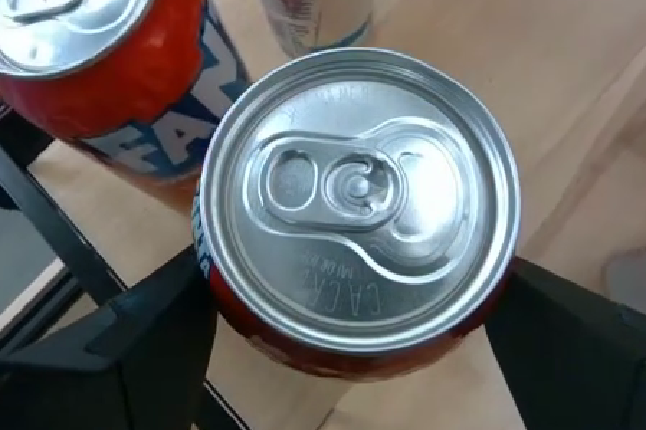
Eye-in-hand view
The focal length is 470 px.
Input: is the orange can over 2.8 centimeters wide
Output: Yes.
